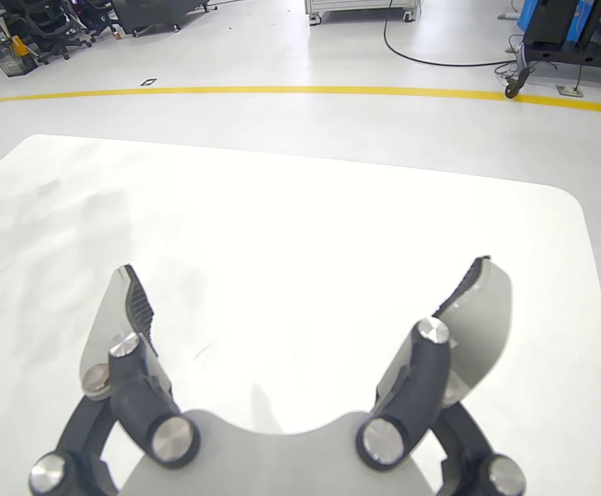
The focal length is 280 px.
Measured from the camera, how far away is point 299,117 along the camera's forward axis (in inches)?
61.97

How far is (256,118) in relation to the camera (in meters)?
1.622

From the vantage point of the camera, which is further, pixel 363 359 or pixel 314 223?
pixel 314 223

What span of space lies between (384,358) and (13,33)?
4367 mm

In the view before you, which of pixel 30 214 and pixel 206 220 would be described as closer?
pixel 206 220

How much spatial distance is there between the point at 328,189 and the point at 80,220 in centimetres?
37.0

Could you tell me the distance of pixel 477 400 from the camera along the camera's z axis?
21.7cm

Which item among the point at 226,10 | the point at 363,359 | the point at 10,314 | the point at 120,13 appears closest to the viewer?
the point at 363,359

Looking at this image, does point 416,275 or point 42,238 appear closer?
point 416,275

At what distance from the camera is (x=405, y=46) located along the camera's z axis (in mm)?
1992

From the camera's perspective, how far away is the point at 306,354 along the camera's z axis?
10.07 inches

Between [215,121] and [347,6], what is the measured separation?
5.815 feet

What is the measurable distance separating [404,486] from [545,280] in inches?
11.90

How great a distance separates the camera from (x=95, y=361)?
0.079m

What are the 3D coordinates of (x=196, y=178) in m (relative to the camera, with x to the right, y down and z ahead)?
(-0.160, -0.106, 0.416)

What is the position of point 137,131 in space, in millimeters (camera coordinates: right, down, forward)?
(-1043, -741, 1695)

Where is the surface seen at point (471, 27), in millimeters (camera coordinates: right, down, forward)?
(1349, -1739, 2084)

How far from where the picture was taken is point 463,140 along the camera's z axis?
4.272ft

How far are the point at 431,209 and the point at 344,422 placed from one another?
1.032 ft

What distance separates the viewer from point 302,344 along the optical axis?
262mm

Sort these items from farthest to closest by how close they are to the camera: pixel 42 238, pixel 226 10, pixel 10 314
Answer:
1. pixel 226 10
2. pixel 42 238
3. pixel 10 314

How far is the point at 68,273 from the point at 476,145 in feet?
5.023

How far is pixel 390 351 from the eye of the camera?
0.813 feet
